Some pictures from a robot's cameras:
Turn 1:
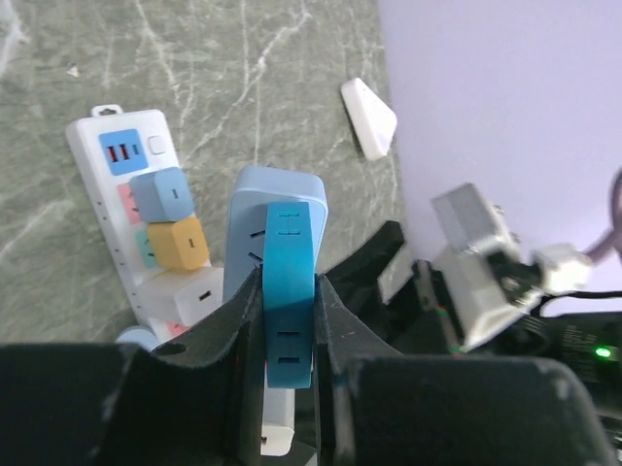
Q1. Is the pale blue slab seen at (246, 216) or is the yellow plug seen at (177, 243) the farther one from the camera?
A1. the yellow plug

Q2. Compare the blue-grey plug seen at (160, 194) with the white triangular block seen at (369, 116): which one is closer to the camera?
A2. the blue-grey plug

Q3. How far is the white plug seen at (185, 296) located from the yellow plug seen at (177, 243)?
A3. approximately 4.4 cm

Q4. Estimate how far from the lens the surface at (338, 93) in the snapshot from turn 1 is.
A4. approximately 62.0 cm

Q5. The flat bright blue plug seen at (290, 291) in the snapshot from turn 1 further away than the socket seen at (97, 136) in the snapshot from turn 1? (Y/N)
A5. N

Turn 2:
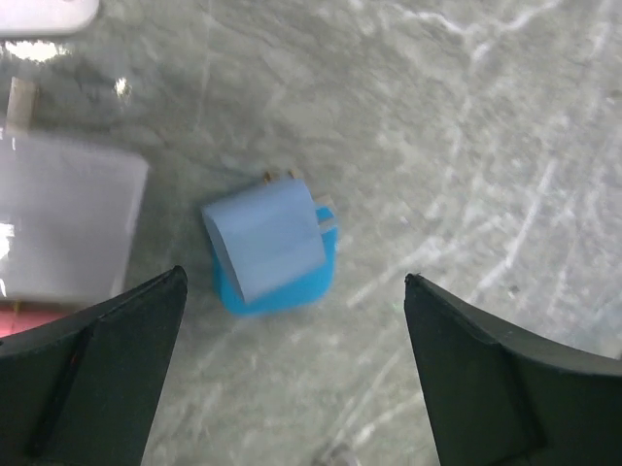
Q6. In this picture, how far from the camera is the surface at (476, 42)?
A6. approximately 23.7 cm

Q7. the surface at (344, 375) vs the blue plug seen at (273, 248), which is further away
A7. the surface at (344, 375)

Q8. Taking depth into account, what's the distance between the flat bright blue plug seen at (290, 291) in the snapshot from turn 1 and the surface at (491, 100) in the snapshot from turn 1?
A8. approximately 71.1 cm

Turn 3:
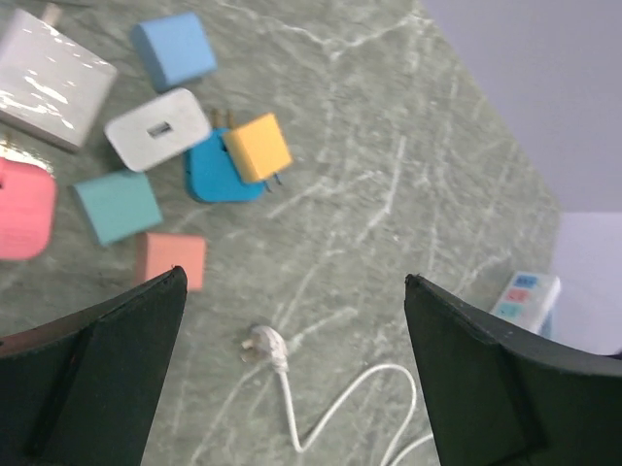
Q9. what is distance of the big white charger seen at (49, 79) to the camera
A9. approximately 21.0 cm

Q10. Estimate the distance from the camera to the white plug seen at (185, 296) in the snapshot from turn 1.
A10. approximately 29.6 cm

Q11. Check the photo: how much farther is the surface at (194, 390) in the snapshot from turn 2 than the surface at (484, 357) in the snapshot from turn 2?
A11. approximately 13.1 cm

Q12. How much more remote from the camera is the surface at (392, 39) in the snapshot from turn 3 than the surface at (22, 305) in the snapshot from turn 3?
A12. approximately 21.3 cm

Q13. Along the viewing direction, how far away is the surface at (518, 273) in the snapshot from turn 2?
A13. approximately 35.2 cm

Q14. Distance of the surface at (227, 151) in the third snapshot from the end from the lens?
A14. approximately 44.0 cm

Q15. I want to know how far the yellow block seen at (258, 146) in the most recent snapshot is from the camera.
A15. approximately 28.7 cm

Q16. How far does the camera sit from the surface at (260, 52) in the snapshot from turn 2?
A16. approximately 17.3 cm

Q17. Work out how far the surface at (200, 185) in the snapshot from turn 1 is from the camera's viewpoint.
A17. approximately 41.1 cm

